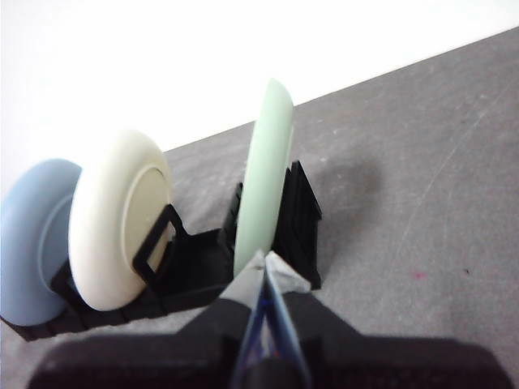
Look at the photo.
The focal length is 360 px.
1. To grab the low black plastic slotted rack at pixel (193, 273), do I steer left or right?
Left.
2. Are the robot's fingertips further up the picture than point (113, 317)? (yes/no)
Yes.
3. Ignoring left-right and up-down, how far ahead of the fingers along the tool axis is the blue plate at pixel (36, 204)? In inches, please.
9.2 inches.
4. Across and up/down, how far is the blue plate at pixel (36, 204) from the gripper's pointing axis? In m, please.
0.235 metres to the left; 0.075 metres down.
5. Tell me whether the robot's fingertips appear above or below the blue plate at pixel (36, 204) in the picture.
Below.
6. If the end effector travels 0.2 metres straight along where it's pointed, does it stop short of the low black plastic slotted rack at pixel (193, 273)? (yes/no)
Yes.
